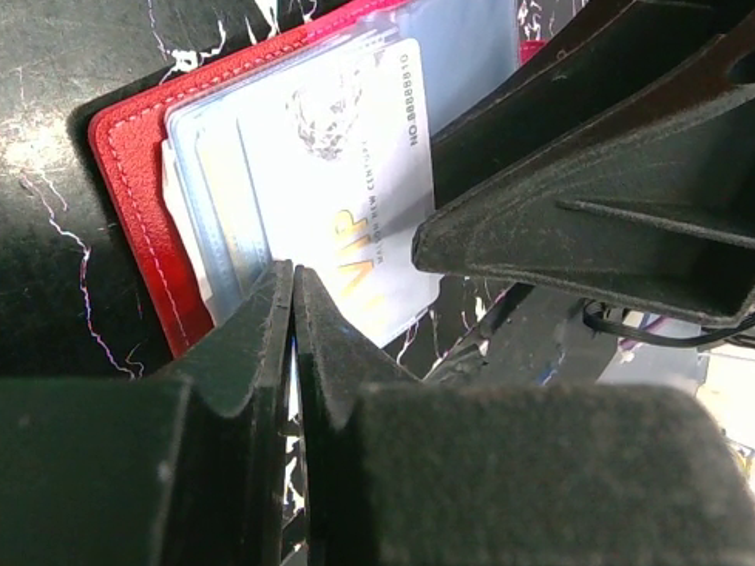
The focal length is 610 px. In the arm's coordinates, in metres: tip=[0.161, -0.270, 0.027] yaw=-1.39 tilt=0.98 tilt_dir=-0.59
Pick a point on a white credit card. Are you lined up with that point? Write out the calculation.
White credit card: pixel (335, 142)
Going straight down, the gripper lands at: (252, 265)
Gap right in the image ≈ 0.010 m
Gap up in the image ≈ 0.034 m
Image right, in the arm's axes = (cos(yaw), sin(yaw)) = (cos(-1.39), sin(-1.39)) = (0.180, -0.984)
Image up, in the arm's axes = (-sin(yaw), cos(yaw)) = (0.984, 0.180)
Move = gap right · image right + gap up · image up = 0.010 · (0.180, -0.984) + 0.034 · (0.984, 0.180) = (0.035, -0.004) m
New position = tip + move = (0.161, -0.270) + (0.035, -0.004) = (0.196, -0.274) m
Length of the move = √(0.035² + (-0.004)²) = 0.035 m
Lined up (within 0.02 m)? 0.035 ≥ 0.02, so no
